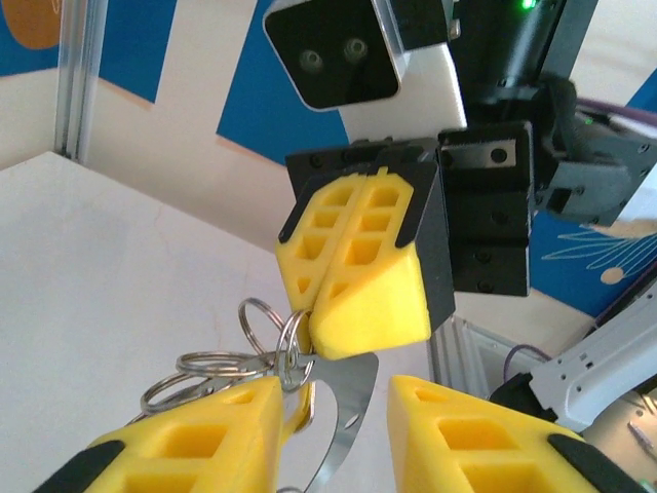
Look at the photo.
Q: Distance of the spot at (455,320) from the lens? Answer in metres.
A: Approx. 0.777 m
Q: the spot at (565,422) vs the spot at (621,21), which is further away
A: The spot at (621,21)
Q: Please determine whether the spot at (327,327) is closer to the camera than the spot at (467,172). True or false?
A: True
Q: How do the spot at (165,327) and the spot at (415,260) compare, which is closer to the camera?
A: The spot at (415,260)
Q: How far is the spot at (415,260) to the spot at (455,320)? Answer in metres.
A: Approx. 0.711 m
